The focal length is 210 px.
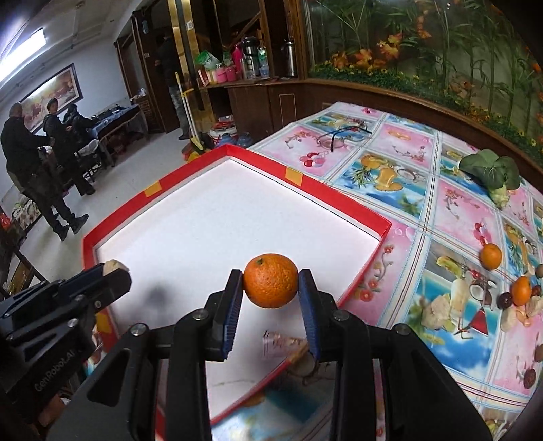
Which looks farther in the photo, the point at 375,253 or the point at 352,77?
the point at 352,77

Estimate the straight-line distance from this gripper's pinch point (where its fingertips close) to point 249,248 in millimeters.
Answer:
75

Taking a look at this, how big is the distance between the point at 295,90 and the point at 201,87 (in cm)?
96.3

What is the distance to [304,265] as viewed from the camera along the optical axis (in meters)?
0.183

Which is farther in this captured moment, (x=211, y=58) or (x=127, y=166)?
(x=127, y=166)

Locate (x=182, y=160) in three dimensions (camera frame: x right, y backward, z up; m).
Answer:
(-0.981, -2.155, 0.720)

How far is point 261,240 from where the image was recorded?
205 millimetres

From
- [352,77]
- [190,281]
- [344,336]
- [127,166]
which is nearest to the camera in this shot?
[344,336]

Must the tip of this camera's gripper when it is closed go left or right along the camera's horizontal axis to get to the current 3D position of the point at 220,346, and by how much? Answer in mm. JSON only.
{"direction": "left", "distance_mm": 18}

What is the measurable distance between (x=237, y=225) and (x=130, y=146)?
4071mm

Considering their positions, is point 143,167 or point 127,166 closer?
point 143,167

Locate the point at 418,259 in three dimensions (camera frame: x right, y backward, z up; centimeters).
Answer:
(15.3, -17.2, -3.7)

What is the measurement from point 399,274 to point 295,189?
15.4 centimetres

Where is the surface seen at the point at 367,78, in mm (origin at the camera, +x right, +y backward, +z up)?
(571, -897, 842)

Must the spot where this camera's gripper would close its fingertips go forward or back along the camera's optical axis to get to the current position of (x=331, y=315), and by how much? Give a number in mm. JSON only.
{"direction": "back", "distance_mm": 54}

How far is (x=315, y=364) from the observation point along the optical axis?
0.126 m

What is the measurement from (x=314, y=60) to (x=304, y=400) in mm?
1559

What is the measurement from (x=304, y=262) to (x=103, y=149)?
3665 millimetres

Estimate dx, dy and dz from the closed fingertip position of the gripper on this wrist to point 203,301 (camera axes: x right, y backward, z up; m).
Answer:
(-0.058, -0.035, -0.031)

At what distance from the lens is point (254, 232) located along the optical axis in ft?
0.697

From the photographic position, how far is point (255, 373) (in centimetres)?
12.1

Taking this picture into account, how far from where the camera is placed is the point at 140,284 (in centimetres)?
17.8

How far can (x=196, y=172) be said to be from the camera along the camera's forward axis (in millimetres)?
291

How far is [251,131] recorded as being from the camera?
154.3 centimetres

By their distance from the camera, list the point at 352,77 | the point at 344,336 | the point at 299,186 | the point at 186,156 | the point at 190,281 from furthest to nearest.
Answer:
1. the point at 186,156
2. the point at 352,77
3. the point at 299,186
4. the point at 190,281
5. the point at 344,336

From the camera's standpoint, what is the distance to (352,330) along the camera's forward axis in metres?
0.064

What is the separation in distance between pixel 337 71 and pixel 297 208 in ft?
4.131
